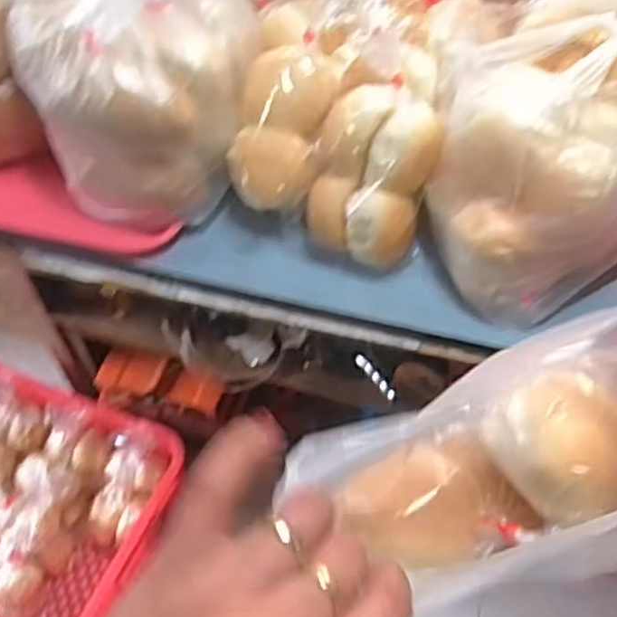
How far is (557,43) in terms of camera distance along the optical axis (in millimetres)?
607

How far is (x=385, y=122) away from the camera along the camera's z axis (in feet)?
2.036

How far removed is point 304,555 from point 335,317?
0.468 meters

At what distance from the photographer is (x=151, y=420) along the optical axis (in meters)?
1.227

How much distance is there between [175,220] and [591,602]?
947mm

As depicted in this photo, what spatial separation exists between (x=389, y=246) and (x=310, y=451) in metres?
0.424

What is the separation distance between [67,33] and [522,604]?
108.0 cm

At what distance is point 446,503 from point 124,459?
95.5 centimetres

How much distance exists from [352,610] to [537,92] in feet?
1.573

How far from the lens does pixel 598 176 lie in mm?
548

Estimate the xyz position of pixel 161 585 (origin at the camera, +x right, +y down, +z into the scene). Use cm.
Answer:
(-4.8, 9.2, 24.4)

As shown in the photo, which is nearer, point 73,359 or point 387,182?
point 387,182

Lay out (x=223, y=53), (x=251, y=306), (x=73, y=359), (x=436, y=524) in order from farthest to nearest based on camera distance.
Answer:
1. (x=73, y=359)
2. (x=251, y=306)
3. (x=223, y=53)
4. (x=436, y=524)

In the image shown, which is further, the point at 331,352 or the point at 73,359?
the point at 73,359

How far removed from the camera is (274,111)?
67.7cm

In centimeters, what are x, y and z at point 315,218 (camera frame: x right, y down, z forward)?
(0.8, -8.4, 68.3)

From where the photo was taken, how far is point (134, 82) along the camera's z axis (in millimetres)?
619

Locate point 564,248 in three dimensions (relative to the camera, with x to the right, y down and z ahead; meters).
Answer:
(0.221, -0.052, 0.608)

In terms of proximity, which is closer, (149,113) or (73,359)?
(149,113)

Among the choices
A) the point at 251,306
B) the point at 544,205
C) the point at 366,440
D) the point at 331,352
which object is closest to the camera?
the point at 366,440

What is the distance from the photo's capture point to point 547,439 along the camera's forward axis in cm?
32.7

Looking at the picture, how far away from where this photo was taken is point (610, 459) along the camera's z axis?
32.7 centimetres

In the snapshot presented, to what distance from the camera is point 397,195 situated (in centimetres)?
65.0
